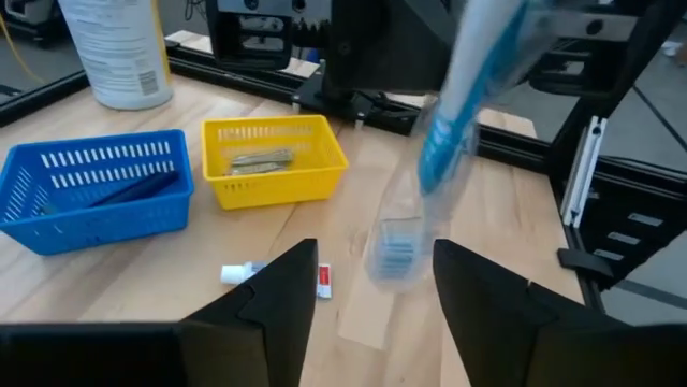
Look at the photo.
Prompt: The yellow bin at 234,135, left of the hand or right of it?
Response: Left

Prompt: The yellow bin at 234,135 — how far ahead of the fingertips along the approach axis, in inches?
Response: Approximately 13.1 in

